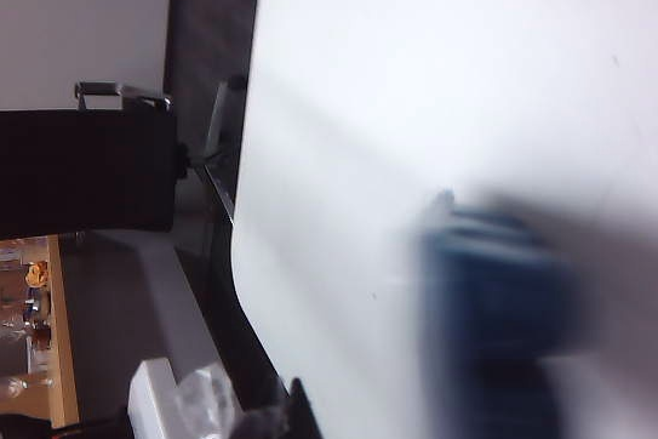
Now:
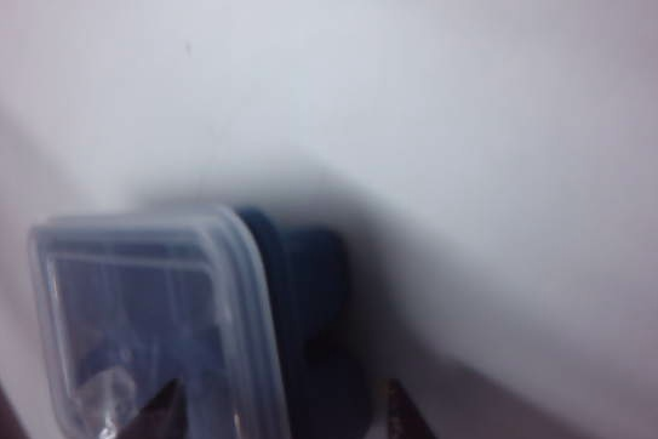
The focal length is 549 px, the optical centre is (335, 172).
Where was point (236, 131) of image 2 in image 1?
out of view
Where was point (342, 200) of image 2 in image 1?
out of view
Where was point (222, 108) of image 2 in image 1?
[640, 111]
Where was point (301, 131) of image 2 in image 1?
out of view
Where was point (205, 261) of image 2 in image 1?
out of view
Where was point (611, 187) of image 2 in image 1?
out of view
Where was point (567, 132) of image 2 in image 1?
out of view
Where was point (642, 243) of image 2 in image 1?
out of view
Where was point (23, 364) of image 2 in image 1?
[314, 349]
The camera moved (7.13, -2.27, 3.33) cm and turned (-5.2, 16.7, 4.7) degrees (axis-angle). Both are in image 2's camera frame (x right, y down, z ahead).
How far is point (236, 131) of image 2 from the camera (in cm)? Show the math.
Same point in image 1: out of view, so can't triangulate
Estimated depth ≈ 15.3 cm
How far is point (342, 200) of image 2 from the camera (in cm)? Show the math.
Same point in image 1: out of view, so can't triangulate
Estimated depth ≈ 12.9 cm
